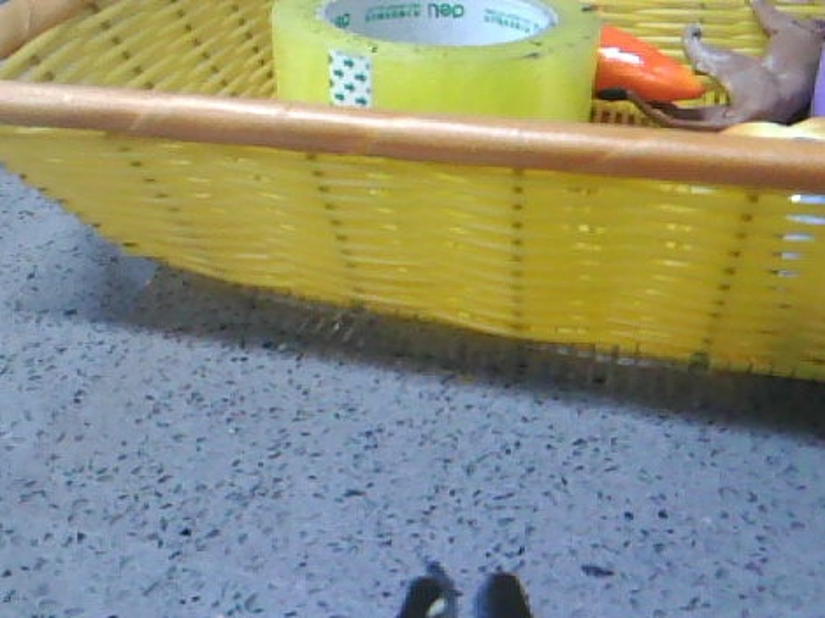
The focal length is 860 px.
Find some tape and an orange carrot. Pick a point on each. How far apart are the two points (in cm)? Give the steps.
Tape: pixel (451, 57), depth: about 25.2 cm
Orange carrot: pixel (631, 65), depth: about 33.9 cm
Gap in the image plane: about 7.6 cm
Depth gap = 33.9 - 25.2 = 8.7 cm
Straight-line distance = sqrt(gap in the image plane^2 + depth gap^2) = sqrt(7.6^2 + 8.7^2) = 11.6 cm
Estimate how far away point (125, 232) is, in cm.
23.5
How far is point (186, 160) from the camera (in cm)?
19.2
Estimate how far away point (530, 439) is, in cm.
20.7
